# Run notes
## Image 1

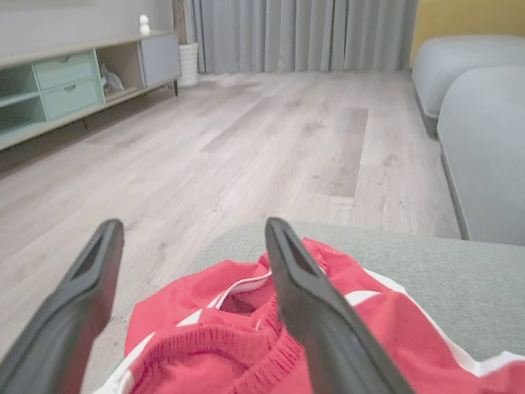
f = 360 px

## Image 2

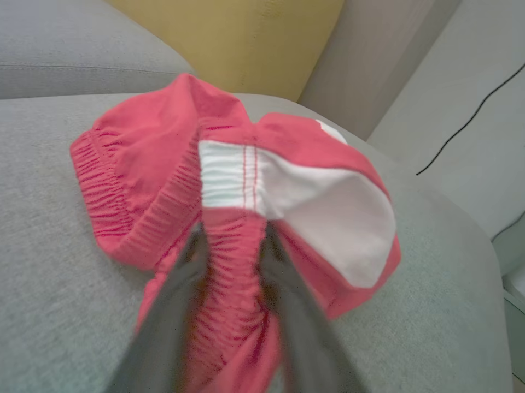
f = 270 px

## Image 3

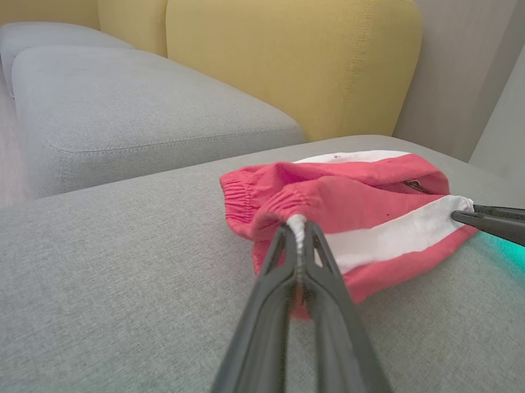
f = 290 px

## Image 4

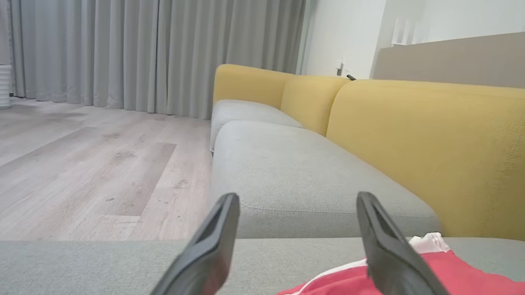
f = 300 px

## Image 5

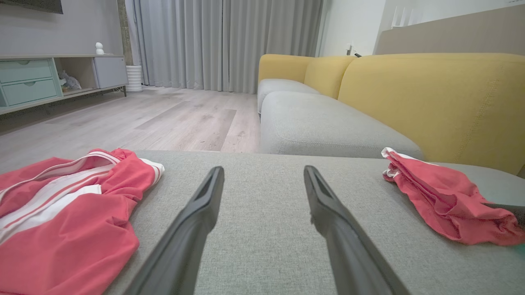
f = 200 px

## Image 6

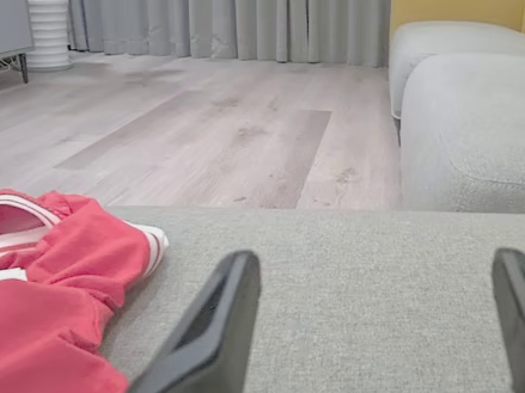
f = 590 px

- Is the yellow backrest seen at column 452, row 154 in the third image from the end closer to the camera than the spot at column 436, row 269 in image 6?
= No.
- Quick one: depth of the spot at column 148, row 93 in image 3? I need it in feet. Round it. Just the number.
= 2
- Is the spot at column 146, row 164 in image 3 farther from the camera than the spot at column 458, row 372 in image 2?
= Yes.
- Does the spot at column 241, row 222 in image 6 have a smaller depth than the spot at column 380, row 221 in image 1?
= Yes.
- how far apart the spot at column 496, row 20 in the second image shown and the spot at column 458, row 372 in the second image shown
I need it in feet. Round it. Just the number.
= 3
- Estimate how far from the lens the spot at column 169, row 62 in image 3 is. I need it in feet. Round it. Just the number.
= 4
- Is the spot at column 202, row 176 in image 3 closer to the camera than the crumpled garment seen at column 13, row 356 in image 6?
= No.
